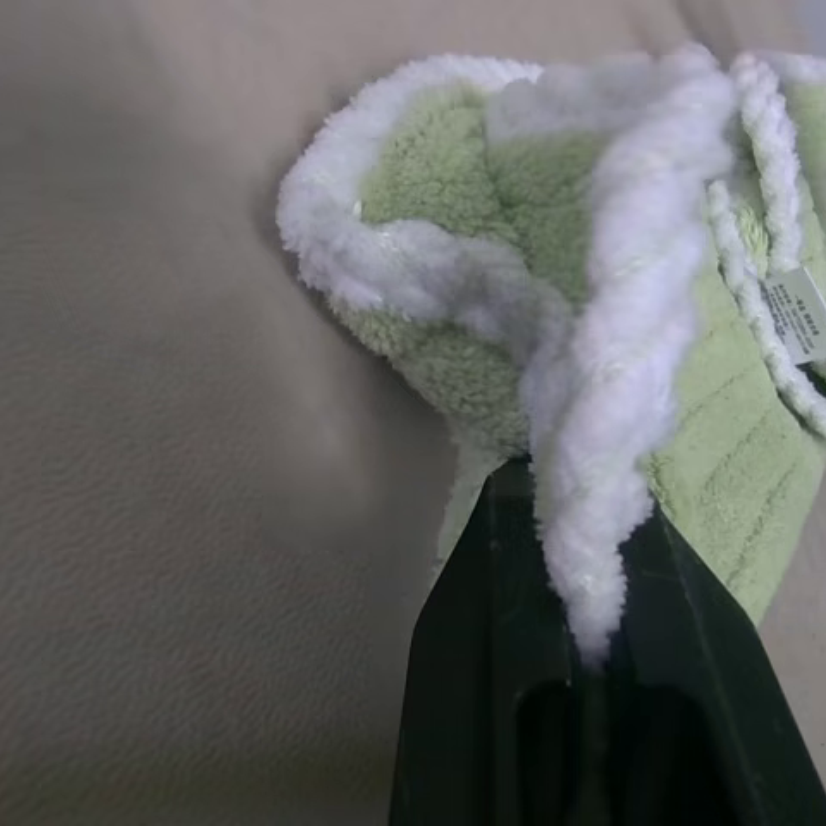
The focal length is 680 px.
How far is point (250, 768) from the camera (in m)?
0.07
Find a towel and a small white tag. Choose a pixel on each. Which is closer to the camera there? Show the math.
Towel: pixel (591, 365), depth: about 6.3 cm
Small white tag: pixel (813, 336), depth: about 15.0 cm
Comparison: 6.3 < 15.0
Closer: towel
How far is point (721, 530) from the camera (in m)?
0.11
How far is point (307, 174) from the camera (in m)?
0.09
